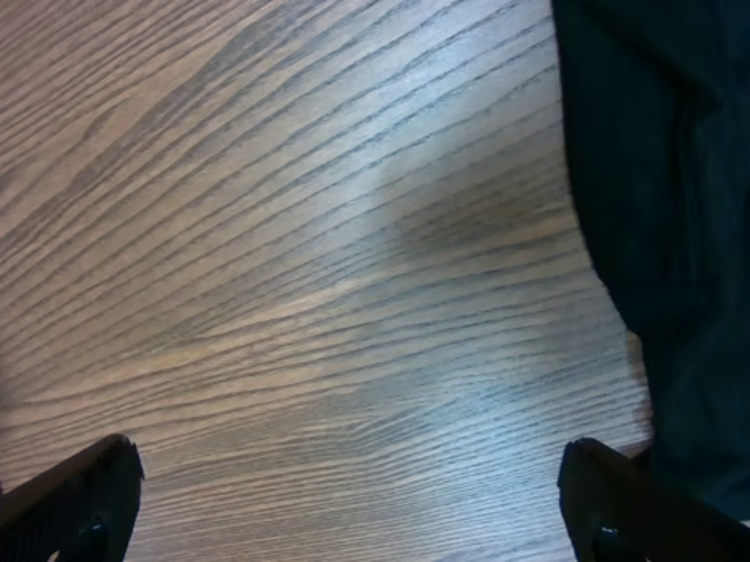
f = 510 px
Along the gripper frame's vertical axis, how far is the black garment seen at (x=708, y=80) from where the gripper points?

2.5 in up.

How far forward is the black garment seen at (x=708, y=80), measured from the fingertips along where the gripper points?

About 3.8 in.

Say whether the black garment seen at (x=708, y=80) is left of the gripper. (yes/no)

no

